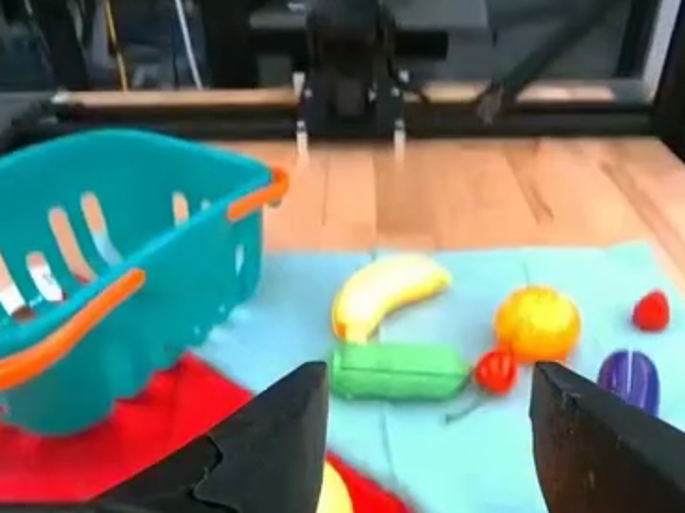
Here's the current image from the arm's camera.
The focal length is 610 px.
Quick check: is the purple eggplant left or right of the hand in the frame?
Right
Sideways direction to move the gripper toward the orange pumpkin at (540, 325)?
Right
